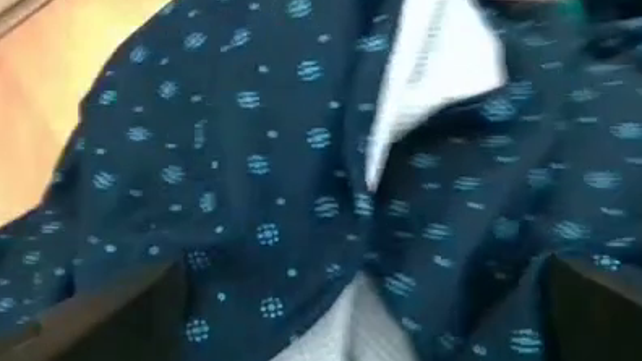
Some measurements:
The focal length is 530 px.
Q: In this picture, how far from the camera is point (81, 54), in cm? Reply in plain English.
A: The depth of point (81, 54) is 21.9 centimetres.
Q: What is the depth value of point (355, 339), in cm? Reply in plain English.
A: Point (355, 339) sits 11.2 centimetres from the camera.
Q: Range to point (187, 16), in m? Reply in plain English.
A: The camera is separated from point (187, 16) by 0.129 metres.
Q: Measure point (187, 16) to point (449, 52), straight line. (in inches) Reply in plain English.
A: Measured in 3D, the distance from point (187, 16) to point (449, 52) is 2.5 inches.
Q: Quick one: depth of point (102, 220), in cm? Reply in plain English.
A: Point (102, 220) appears at a camera distance of 11.8 centimetres.
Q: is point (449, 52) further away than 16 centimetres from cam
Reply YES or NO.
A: NO
